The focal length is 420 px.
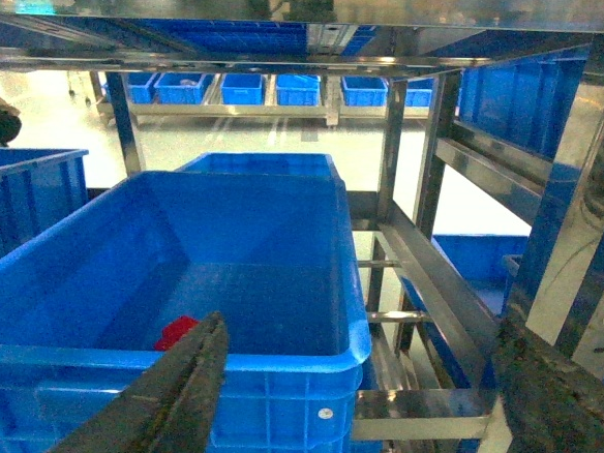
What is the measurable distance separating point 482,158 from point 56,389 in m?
0.760

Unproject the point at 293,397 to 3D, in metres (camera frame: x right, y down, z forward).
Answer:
(-0.006, 0.109, 0.261)

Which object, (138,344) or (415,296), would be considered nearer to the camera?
(138,344)

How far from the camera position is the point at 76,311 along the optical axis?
478 mm

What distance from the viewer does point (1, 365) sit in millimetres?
256

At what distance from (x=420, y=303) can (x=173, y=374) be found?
0.673 metres

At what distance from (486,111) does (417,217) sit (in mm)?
313

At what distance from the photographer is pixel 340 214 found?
52.6cm

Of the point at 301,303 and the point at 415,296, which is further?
the point at 415,296

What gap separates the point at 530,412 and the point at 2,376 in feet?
0.979

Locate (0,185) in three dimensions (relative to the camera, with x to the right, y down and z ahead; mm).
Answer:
(-544, -73, 773)

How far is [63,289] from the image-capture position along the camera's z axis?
45.5 centimetres

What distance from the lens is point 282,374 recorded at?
25.3cm

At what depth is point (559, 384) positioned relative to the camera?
0.241ft

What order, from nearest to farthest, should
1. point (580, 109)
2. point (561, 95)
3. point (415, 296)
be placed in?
point (580, 109) < point (561, 95) < point (415, 296)

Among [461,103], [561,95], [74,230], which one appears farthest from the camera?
[461,103]

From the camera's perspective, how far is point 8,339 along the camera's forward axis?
369 mm

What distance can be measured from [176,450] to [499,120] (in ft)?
2.937

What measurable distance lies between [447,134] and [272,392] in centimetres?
88.1

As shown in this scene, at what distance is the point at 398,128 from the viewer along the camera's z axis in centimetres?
103.7

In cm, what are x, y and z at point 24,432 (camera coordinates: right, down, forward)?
(-18.5, 13.8, 28.1)

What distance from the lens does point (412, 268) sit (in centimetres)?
81.3

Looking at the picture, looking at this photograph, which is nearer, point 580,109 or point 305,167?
point 580,109
